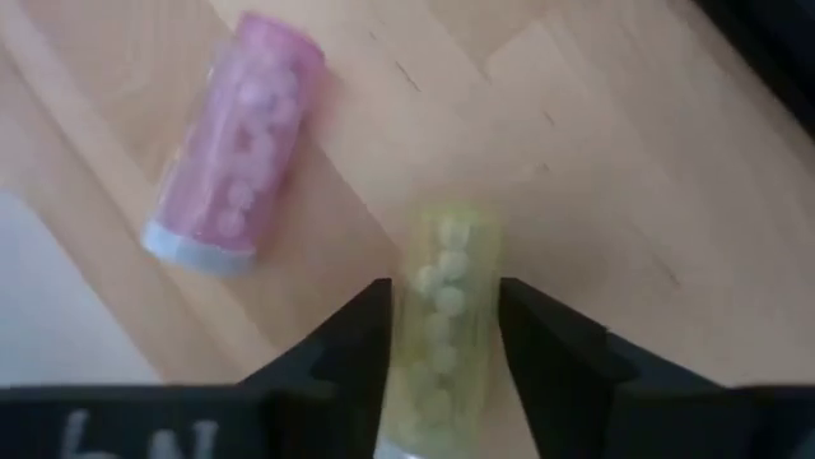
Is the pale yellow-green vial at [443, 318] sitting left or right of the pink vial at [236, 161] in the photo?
Right.

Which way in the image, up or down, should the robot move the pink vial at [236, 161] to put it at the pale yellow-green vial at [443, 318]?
Down.

